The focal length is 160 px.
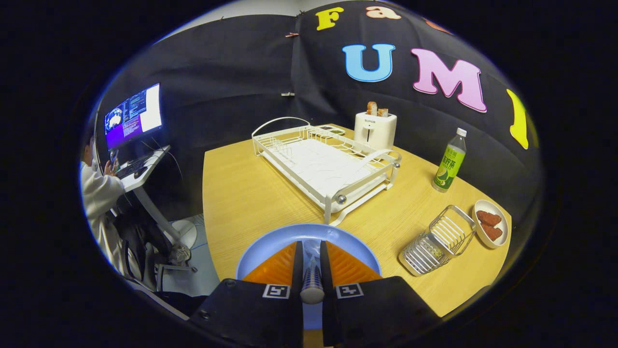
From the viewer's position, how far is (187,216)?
994 mm

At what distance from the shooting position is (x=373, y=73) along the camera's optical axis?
54.6 centimetres

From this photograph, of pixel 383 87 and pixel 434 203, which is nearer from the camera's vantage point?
pixel 434 203

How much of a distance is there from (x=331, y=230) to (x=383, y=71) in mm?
782

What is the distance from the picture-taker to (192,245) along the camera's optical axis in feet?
2.86

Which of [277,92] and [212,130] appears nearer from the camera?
[212,130]

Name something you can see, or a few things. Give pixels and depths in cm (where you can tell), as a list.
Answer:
- blue plate (309, 234): 23.7 cm
- spoon (312, 282)
- dish rack (328, 164): 46.4 cm
- basket (437, 241): 14.4 cm

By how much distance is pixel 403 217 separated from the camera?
286 millimetres

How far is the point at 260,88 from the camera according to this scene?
0.84 m

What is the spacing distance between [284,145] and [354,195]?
38.2 centimetres

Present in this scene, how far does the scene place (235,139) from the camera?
3.063 feet

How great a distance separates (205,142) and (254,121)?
364mm

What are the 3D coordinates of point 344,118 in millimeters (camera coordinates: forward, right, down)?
(842, 178, -412)

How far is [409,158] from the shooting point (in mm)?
533

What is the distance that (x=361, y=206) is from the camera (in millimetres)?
325

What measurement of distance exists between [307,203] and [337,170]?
0.502 ft

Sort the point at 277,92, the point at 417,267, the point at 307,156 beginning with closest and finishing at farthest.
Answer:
the point at 417,267, the point at 307,156, the point at 277,92

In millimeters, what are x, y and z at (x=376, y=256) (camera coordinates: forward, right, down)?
(215, 104, 143)
